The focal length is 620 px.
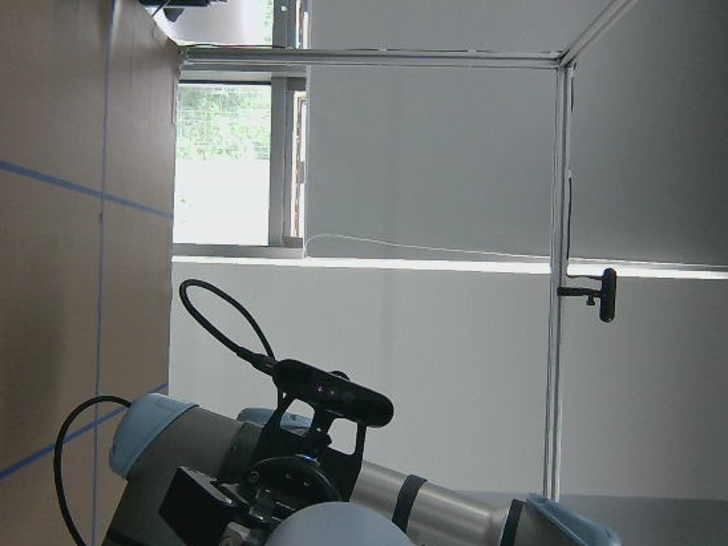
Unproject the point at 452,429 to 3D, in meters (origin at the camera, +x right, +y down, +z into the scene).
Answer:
(0.375, 0.668, 2.633)

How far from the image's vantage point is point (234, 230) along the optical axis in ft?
9.38

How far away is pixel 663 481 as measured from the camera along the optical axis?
268.0cm

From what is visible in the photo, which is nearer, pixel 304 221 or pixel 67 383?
pixel 67 383

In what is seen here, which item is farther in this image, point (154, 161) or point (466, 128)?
point (466, 128)

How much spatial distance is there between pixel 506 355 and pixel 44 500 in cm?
203.8

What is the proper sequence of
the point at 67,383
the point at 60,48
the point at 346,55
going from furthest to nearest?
1. the point at 346,55
2. the point at 67,383
3. the point at 60,48

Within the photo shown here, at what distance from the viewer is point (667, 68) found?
263.5cm

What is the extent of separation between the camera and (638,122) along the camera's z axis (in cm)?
263.9

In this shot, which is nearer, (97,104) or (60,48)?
(60,48)

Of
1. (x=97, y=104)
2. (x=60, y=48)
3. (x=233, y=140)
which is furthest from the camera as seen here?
(x=233, y=140)

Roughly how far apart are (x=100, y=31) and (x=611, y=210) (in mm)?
2211

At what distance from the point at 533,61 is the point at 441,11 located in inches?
49.25

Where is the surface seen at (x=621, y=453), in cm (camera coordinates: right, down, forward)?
(110.2, 77.6, 267.1)

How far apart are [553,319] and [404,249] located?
3.873 feet

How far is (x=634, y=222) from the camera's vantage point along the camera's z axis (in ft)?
8.71

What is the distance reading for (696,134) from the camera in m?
2.65

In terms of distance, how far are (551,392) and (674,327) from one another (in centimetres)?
144.0

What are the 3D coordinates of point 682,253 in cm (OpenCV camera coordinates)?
(135.4, -8.5, 266.4)

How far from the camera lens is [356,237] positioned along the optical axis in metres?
2.62

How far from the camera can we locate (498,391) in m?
2.63

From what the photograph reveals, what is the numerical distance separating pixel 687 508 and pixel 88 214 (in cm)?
273.0

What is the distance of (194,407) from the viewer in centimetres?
54.3
